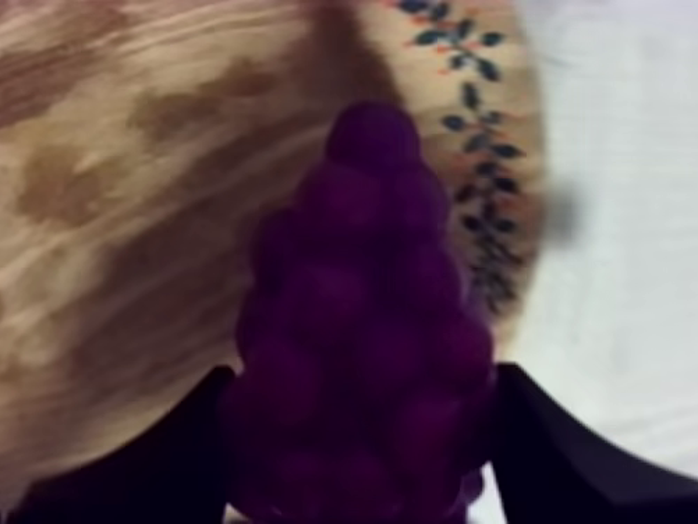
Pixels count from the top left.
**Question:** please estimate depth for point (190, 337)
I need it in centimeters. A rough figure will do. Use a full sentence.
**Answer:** The distance between the lens and point (190, 337) is 17 cm.

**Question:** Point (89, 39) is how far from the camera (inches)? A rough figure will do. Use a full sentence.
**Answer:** Point (89, 39) appears at a camera distance of 5 in.

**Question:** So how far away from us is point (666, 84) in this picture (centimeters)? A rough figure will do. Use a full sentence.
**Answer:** The z-distance from the camera to point (666, 84) is 17 cm.

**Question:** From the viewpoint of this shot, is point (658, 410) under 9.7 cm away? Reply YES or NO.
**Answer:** NO.

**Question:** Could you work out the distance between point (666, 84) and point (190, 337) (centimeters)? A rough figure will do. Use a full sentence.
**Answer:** The real-world distance between point (666, 84) and point (190, 337) is approximately 19 cm.

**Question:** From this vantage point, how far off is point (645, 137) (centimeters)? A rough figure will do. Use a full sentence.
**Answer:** From where the picture was taken, point (645, 137) is about 17 cm away.

